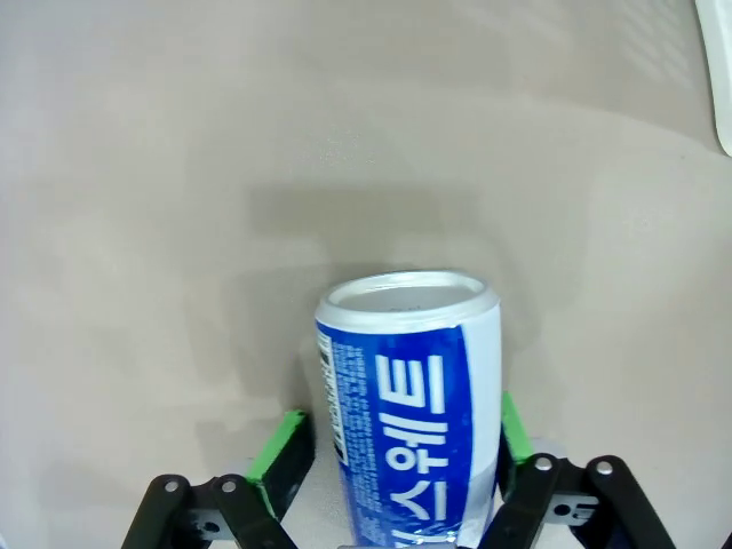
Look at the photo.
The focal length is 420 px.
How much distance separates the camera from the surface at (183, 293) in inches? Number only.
5.5
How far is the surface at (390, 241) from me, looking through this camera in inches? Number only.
5.2
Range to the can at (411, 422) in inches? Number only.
3.6
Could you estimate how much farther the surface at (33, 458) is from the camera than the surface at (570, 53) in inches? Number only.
2.0
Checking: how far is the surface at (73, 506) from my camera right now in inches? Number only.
6.7
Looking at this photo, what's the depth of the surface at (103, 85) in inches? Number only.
4.9
